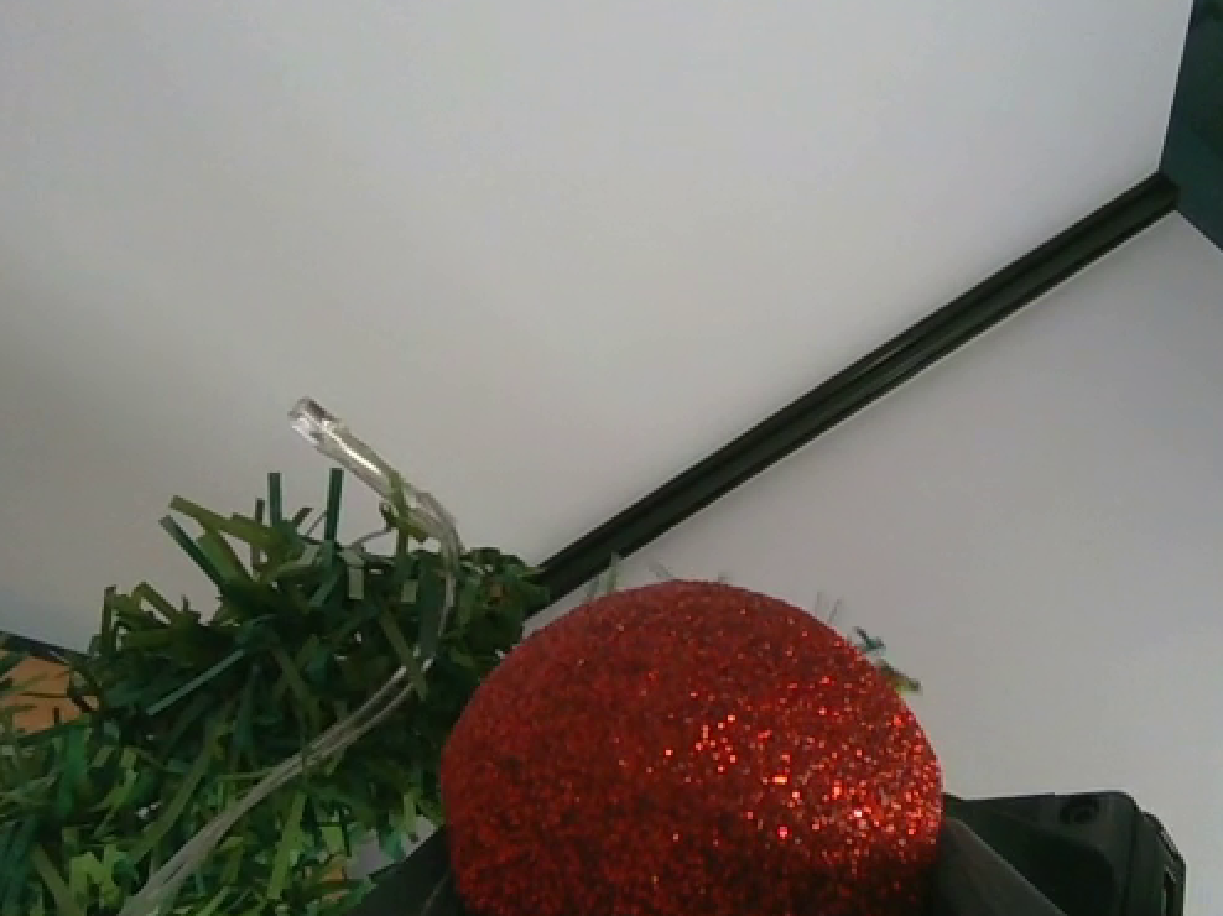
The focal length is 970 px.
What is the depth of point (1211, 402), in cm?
80.4
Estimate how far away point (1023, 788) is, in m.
0.739
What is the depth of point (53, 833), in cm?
13.0
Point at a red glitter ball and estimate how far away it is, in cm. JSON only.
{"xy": [694, 788], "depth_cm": 8.2}
